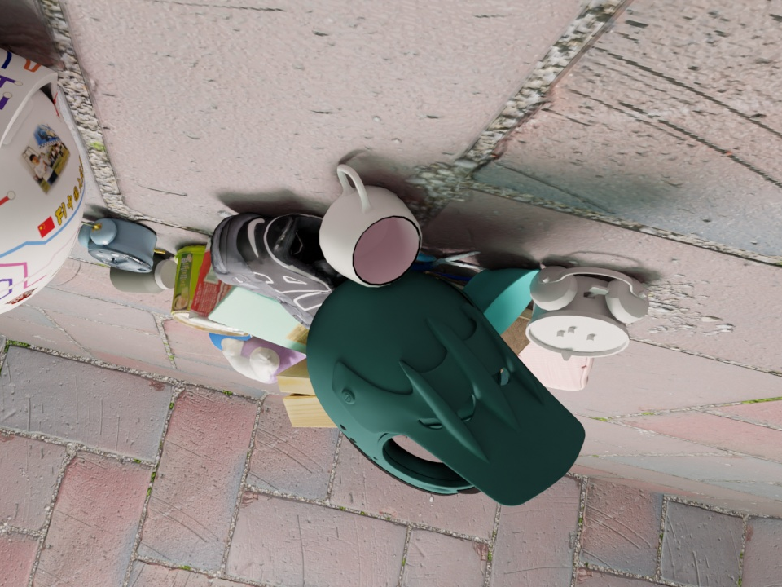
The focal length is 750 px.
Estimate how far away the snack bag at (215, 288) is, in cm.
97.7
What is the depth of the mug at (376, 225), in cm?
69.4
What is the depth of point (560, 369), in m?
1.03
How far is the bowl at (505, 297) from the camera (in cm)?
84.1
